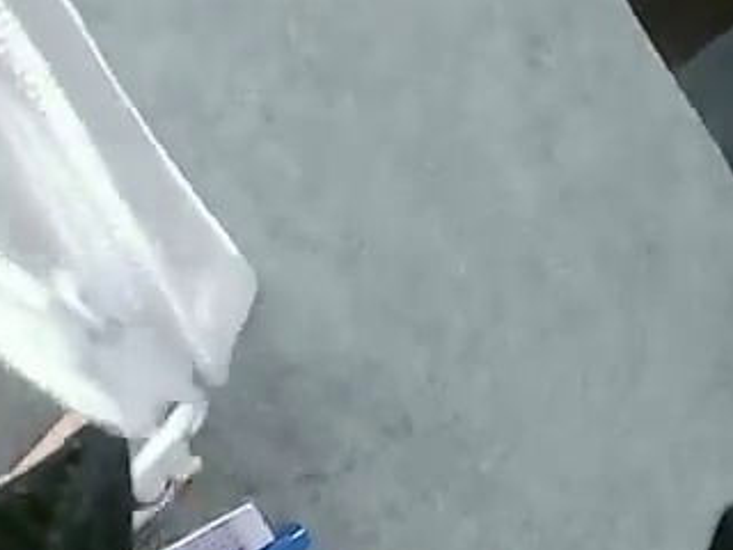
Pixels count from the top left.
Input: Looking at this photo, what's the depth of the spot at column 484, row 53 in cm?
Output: about 46.6 cm
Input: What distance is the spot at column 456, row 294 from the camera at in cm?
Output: about 41.6 cm
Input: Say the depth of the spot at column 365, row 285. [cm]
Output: about 39.7 cm
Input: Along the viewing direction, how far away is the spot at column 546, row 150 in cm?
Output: about 46.3 cm
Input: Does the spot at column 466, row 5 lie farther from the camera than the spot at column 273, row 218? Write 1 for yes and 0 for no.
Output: 1
